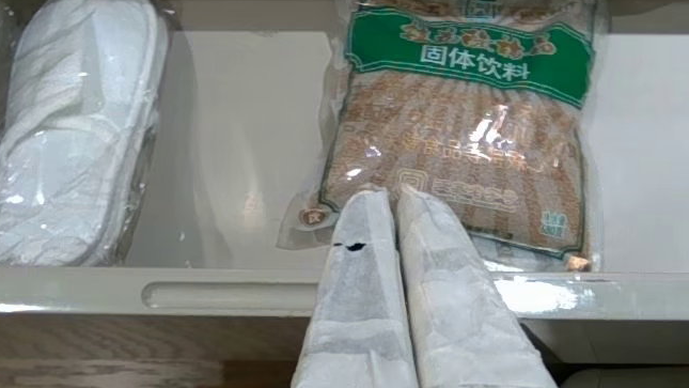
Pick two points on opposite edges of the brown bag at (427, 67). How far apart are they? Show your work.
Physical size ≈ 19.1 cm
Opposite edges: (341, 47), (583, 104)
Size in the image = √((583 − 341)² + (104 − 47)²) = 249 px
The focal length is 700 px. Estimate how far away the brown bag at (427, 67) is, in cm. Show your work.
Distance = focal length × physical size / size in the image = 700 × 19.1 / 249 = 53.7 cm
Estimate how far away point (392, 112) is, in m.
0.52
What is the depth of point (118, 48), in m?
0.52
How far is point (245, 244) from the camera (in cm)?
54.1
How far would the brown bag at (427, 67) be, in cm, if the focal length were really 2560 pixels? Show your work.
Distance = focal length × physical size / size in the image = 2560 × 19.1 / 249 = 196.4 cm
